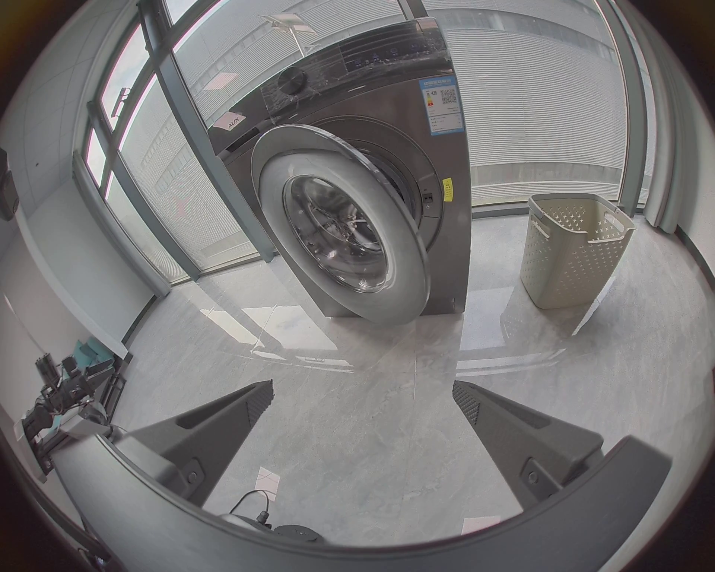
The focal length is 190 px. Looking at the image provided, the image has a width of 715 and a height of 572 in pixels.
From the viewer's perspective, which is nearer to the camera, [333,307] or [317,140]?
[317,140]

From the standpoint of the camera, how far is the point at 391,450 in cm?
44.1

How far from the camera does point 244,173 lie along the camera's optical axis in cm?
42.6

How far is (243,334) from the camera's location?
1.008 meters

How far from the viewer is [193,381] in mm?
860

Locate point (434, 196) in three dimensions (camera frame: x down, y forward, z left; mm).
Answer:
(-200, 397, -170)

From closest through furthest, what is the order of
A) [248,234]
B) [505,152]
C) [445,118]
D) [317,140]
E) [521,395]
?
[317,140] → [445,118] → [521,395] → [505,152] → [248,234]

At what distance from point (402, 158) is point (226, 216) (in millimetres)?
1681

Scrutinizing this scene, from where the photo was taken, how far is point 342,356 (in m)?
0.719

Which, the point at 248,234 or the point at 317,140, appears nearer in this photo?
the point at 317,140

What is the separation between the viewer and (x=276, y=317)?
101.2 centimetres

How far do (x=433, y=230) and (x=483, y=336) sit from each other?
1.373 ft

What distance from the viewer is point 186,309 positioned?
1.582m

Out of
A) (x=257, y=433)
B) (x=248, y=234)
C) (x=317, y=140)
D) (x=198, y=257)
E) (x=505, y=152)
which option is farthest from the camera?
(x=198, y=257)

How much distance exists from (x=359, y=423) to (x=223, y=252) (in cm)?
206.6

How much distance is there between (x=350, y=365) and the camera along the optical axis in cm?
68.1

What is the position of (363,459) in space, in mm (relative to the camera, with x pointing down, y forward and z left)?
(506, 441, -14)

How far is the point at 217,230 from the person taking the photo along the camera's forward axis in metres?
1.564

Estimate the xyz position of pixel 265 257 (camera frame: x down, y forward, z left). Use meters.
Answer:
(-0.238, 1.527, 0.789)

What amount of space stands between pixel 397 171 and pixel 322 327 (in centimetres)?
69.9

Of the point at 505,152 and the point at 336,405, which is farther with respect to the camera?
the point at 505,152

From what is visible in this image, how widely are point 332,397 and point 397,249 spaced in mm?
589

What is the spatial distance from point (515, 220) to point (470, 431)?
3.808 feet
